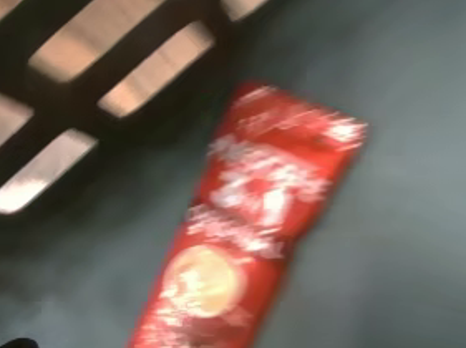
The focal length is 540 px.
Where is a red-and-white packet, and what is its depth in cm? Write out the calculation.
Pixel: (286, 143)
Opposite edges: (162, 271), (261, 318)
Size in pixels = sqrt((261 - 162)^2 + (318 - 271)^2) = 110 px
Real size: about 2.7 cm
Depth = focal length * real size / size in pixels = 540 * 2.7 / 110 = 13.3 cm
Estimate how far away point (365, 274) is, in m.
0.139
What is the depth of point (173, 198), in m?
0.143
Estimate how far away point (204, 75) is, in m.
0.138
